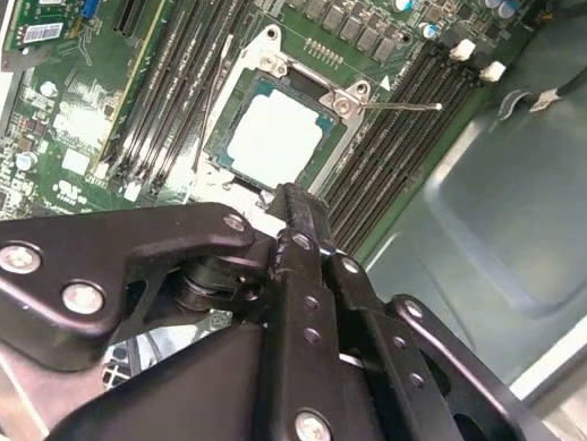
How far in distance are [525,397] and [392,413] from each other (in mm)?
93

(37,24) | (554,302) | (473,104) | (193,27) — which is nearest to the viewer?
(554,302)

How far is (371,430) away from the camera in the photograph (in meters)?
0.077

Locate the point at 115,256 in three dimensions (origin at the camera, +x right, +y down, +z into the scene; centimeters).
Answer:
(-3.2, 0.6, 7.8)

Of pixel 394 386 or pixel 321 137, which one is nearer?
pixel 394 386

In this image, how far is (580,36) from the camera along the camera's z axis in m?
0.213

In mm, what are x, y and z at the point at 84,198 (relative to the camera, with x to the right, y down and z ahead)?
(-128, -13, 268)

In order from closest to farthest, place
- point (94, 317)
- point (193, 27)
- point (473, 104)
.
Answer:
point (94, 317) → point (193, 27) → point (473, 104)

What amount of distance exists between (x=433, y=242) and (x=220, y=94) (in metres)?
0.140

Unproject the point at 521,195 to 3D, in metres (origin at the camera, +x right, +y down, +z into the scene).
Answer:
(0.100, -0.011, 0.202)

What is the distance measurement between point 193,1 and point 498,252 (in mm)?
188

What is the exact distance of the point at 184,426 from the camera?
59mm

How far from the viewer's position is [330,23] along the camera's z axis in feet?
0.757

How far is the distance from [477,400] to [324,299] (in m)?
0.042

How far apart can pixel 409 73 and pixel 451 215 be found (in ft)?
0.263

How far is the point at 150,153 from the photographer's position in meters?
0.255

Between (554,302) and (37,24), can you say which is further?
(37,24)

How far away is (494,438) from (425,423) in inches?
1.26

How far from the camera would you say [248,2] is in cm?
22.8

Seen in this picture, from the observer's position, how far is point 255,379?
0.241 ft

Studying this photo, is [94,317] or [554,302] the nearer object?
[94,317]

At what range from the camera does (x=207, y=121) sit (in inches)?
9.87

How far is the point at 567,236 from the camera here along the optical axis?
16.9 centimetres
